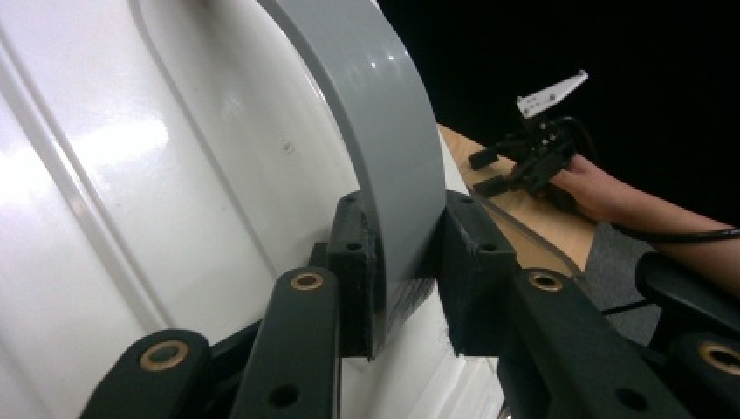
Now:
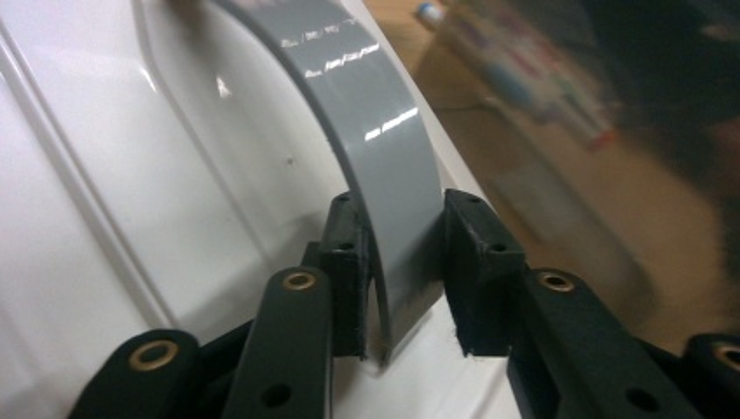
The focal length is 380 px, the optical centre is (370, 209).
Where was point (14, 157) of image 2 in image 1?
out of view
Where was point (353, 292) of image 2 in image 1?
on the gripper
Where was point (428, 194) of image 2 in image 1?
moved
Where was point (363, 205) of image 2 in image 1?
moved
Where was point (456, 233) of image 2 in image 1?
on the gripper
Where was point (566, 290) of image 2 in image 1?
on the gripper
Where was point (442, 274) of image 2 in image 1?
on the gripper
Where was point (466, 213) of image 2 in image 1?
on the gripper
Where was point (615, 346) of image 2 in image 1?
on the gripper
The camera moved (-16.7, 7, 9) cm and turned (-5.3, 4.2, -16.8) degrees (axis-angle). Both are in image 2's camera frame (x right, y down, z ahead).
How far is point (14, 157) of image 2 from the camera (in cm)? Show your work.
Match in image 1: out of view, so can't triangulate
Estimated depth ≈ 9.0 cm
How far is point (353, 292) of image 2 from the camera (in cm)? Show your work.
Match in image 1: it moves with the camera, so can't triangulate
Estimated depth ≈ 7.6 cm
